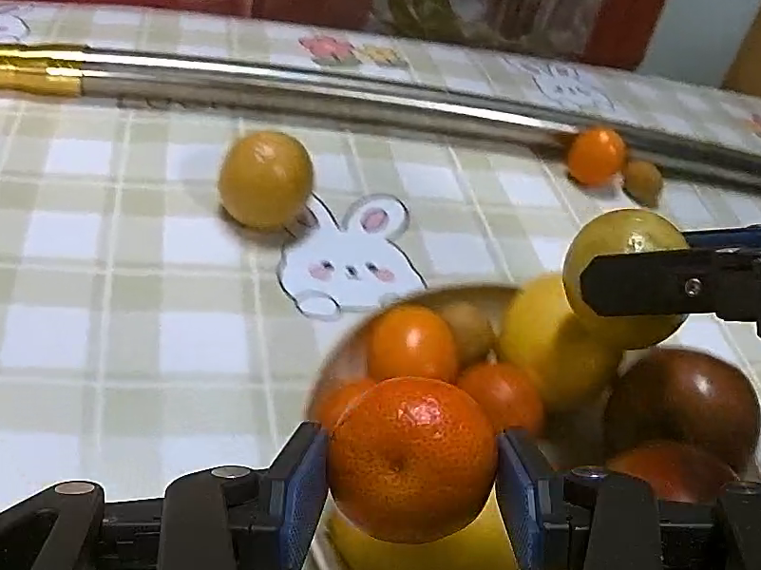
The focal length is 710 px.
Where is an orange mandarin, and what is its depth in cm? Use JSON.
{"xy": [409, 457], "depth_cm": 12.7}
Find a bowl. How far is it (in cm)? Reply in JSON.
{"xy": [339, 356], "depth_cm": 24.8}
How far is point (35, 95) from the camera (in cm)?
35.6
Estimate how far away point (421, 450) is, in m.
0.127
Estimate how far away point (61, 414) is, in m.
0.224
